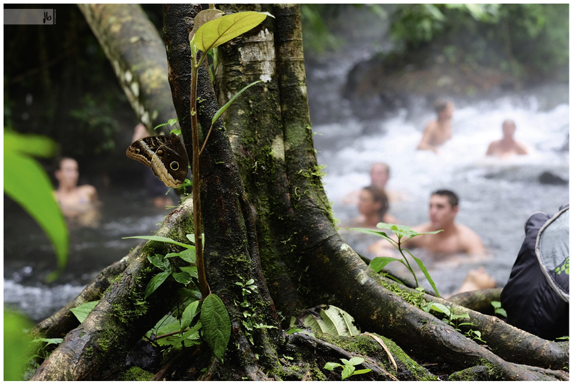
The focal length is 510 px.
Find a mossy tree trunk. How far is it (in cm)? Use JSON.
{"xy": [288, 240], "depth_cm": 75.8}
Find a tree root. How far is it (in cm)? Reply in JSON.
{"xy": [118, 316], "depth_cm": 62.3}
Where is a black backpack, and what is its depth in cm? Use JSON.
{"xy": [540, 277], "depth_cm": 85.9}
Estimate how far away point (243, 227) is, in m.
0.628
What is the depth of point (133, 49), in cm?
113.7
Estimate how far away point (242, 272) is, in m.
0.620
